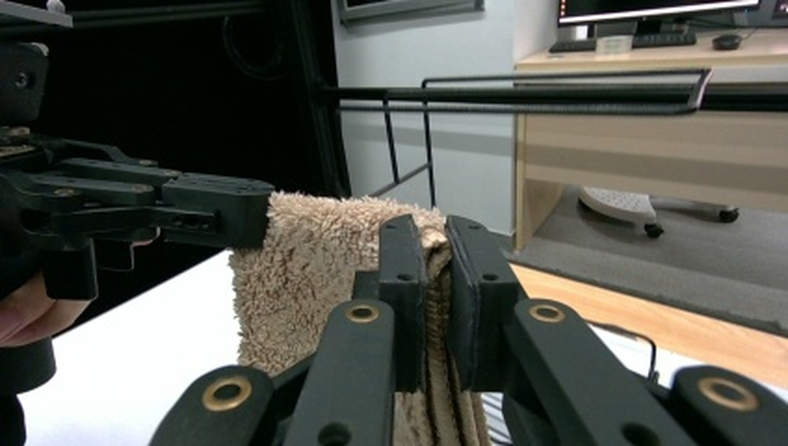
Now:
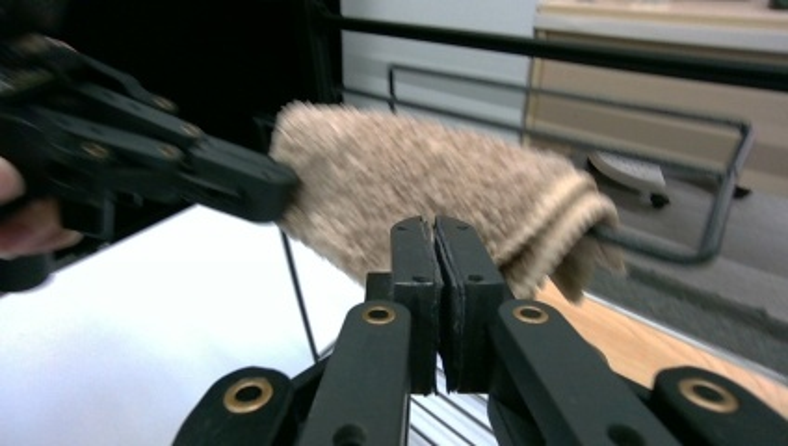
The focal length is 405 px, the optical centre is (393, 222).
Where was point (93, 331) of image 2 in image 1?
[146, 359]
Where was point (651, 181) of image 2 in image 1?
[642, 212]
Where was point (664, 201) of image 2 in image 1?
[659, 231]
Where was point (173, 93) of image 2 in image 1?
[187, 167]
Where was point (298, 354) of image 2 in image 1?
hidden
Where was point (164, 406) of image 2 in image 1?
hidden
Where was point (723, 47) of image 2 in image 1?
[682, 83]
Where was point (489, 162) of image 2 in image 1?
moved
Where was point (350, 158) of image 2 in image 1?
moved
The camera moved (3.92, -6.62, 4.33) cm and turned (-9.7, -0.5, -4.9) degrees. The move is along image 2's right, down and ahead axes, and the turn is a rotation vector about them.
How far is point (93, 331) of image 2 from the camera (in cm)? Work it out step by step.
In image 1: (146, 359)
Lens distortion: small
Without the rotation = (146, 359) rotated by (9.7, 0.5, 4.9) degrees = (152, 265)
Parallax in y = 265 - 331 = -66 px
Pixels from centre = 265 - 222 = 43 px
Depth = (focal length * move down - pixels from centre * move ahead) / parallax = (405 * (-6.62) - 43 * 4.33) / (-66) = (-2681.1 - 186.19) / (-66) = -2867.29 / (-66) = 43.4 cm
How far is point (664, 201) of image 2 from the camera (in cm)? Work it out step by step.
In image 1: (659, 231)
Lens distortion: small
Without the rotation = (659, 231) rotated by (9.7, 0.5, 4.9) degrees = (667, 185)
Parallax in y = 185 - 201 = -16 px
Pixels from centre = 185 - 222 = -37 px
Depth = (focal length * move down - pixels from centre * move ahead) / parallax = (405 * (-6.62) - (-37) * 4.33) / (-16) = (-2681.1 - (-160.21)) / (-16) = -2520.89 / (-16) = 157.6 cm
